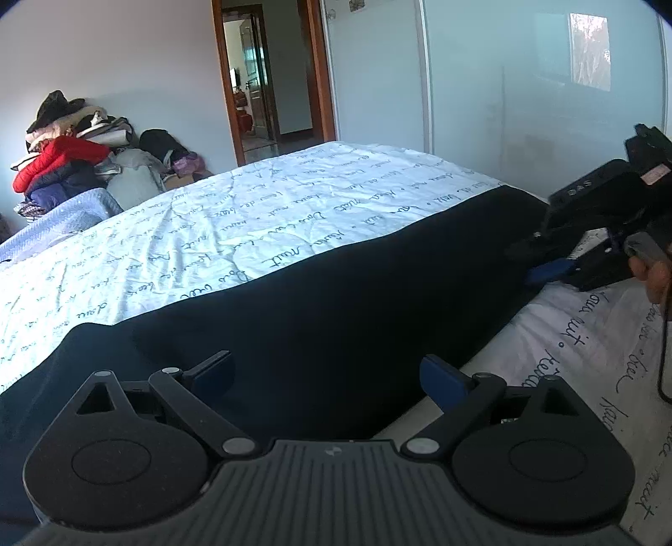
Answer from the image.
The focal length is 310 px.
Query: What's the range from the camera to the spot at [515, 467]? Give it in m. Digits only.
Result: 0.048
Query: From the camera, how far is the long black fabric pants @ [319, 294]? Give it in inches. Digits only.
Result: 10.7
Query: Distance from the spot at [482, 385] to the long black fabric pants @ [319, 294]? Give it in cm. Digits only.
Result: 19.6
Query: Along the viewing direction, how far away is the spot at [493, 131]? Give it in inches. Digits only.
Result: 27.2
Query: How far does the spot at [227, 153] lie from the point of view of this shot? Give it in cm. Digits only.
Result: 234.5
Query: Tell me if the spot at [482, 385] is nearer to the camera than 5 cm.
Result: No
